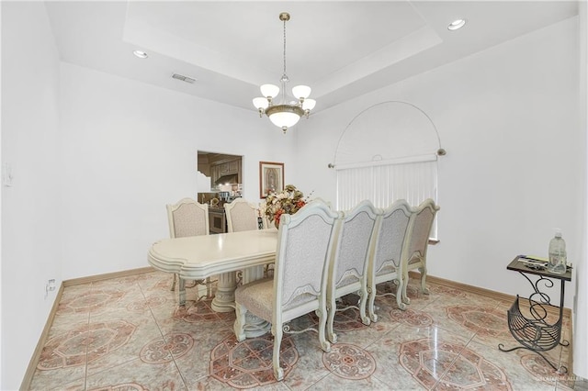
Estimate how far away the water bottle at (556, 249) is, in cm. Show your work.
Edges: (558, 230), (556, 274)
Actual size ≈ 31.5 cm
Size in pixels = sqrt((558 - 556)^2 + (274 - 230)^2) = 44 px
Focal length ≈ 250 px
Distance from the camera = focal length * actual size / size in pixels = 250 * 31.5 / 44 = 179.0 cm
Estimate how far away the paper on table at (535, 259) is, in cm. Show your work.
Edges: (520, 256), (548, 260)
Actual size ≈ 23.0 cm
Size in pixels = sqrt((548 - 520)^2 + (260 - 256)^2) = 28 px
Distance from the camera = focal length * actual size / size in pixels = 250 * 23.0 / 28 = 205.4 cm
